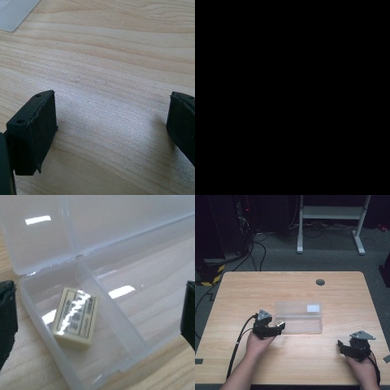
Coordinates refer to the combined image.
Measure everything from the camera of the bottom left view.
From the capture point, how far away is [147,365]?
0.482ft

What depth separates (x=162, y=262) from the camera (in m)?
0.20

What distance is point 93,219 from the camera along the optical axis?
15.7 centimetres

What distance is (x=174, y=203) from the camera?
0.663ft

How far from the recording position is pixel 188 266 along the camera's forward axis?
0.667 ft

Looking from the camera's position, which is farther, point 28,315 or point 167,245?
point 167,245

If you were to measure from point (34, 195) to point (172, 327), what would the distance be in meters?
0.12

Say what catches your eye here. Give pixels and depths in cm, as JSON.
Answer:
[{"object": "eraser", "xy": [75, 317], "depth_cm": 14.0}]

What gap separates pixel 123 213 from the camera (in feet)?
0.56

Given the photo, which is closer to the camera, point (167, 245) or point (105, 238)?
point (105, 238)

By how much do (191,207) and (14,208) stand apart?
0.517 feet

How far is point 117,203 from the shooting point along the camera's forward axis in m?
0.17

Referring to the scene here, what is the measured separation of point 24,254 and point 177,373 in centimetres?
11.4

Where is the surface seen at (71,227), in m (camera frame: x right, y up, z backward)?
(-0.017, 0.041, -0.148)

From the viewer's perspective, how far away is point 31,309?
0.13 metres

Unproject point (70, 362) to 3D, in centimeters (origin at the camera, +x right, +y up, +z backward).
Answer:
(-1.5, -3.8, -13.2)

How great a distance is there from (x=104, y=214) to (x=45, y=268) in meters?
0.06

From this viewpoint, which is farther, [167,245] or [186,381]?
[167,245]
